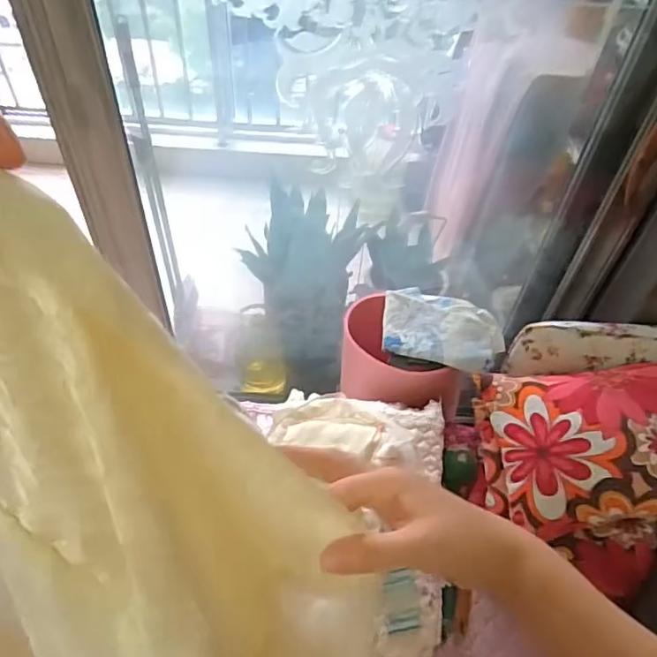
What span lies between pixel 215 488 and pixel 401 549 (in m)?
0.129

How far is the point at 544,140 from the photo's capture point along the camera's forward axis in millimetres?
1738

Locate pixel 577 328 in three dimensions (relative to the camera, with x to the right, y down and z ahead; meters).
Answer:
(0.500, 0.001, 1.125)

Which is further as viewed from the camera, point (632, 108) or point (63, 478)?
point (632, 108)

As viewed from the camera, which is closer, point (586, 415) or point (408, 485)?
point (408, 485)

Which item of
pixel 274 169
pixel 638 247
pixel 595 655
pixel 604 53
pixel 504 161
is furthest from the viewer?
pixel 504 161

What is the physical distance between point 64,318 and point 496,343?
1163 mm

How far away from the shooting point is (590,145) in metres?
1.099

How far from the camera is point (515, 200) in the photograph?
1.865 meters

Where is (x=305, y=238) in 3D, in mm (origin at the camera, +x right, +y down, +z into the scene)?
(-68, -259, 1615)

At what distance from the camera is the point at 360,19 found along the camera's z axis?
2.904ft

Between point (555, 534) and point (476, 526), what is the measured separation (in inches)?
28.50

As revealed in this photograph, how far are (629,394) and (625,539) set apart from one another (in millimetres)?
261

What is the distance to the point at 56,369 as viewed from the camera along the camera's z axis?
16.7 centimetres

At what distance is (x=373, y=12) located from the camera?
0.877m

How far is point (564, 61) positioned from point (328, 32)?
4.029 ft

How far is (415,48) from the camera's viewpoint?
3.000ft

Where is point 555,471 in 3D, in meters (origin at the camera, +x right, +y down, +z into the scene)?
(0.385, 0.242, 0.951)

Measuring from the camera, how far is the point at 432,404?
1169 mm

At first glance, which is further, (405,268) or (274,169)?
(405,268)

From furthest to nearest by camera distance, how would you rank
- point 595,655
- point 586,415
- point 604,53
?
point 604,53 > point 586,415 > point 595,655

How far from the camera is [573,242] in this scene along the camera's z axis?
1224mm

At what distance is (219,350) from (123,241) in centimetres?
91.2
